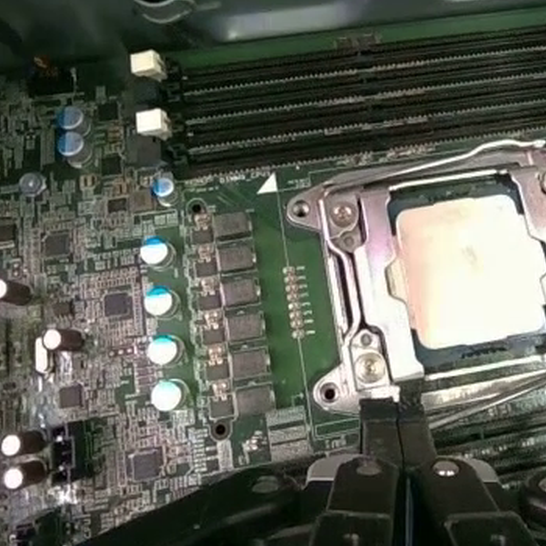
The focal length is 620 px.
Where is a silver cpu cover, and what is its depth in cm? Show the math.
Location: (460, 269)
Edge pixels: (436, 160), (484, 391)
Span in pixels = √((484 - 436)² + (391 - 160)²) = 236 px
True span ≈ 7.3 cm
Distance from the camera = focal length · true span / span in pixels = 620 · 7.3 / 236 = 19.2 cm
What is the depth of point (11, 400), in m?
0.174
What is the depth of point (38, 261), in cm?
18.6
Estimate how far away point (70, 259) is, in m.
0.187
